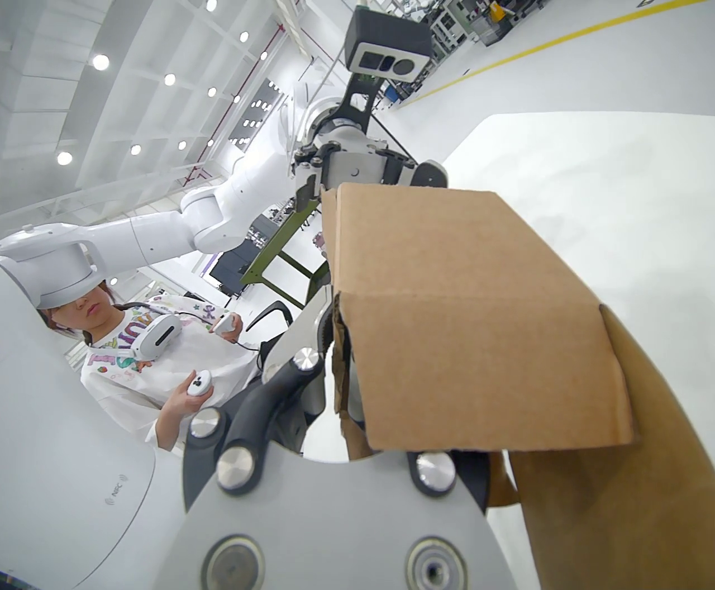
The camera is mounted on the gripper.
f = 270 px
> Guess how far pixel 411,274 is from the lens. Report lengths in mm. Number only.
87
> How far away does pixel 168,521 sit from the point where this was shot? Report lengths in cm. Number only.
34
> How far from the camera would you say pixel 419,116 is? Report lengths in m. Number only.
2.83
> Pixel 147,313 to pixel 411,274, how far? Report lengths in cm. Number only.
95
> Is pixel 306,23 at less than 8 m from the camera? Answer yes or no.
yes
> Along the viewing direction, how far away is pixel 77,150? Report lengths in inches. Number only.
151
